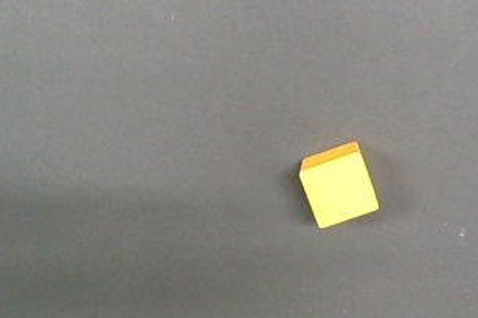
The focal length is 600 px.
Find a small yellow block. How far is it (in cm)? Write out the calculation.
Location: (334, 176)
Opposite edges: (307, 195), (369, 174)
Span in pixels = sqrt((369 - 307)^2 + (195 - 174)^2) = 65 px
Real span: about 5.1 cm
Depth = focal length * real span / span in pixels = 600 * 5.1 / 65 = 47.1 cm
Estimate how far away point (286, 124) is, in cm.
51.2
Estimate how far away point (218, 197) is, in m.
0.526
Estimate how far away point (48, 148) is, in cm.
52.0
